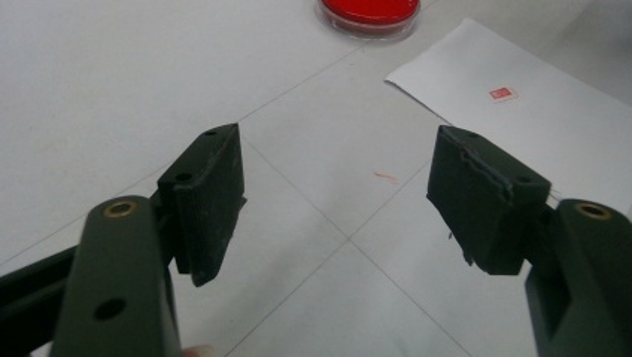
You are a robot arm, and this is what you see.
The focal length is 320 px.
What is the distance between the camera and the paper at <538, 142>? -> 19.4 centimeters
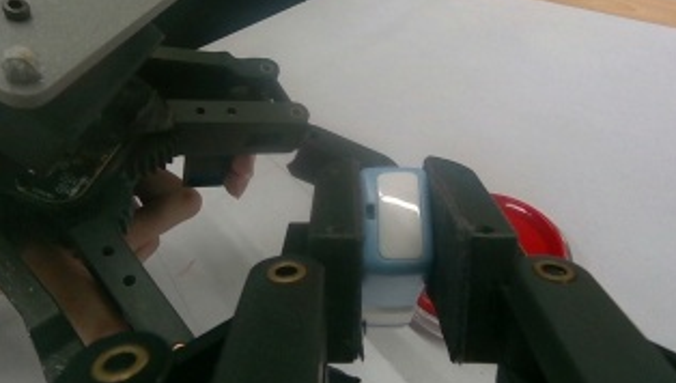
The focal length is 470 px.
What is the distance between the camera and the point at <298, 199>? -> 28.7 centimeters
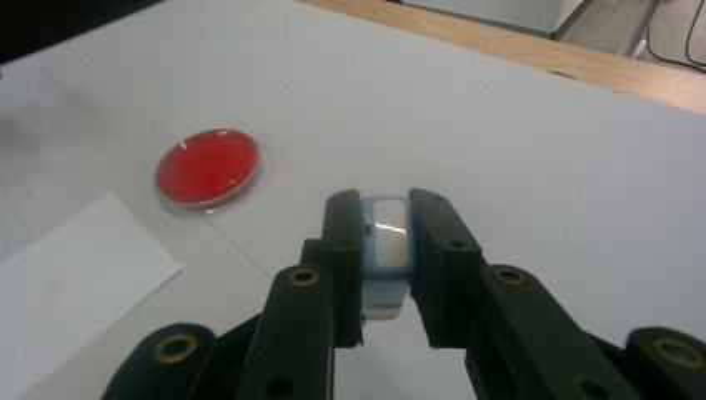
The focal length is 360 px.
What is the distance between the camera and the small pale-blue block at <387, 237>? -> 9.2 centimeters
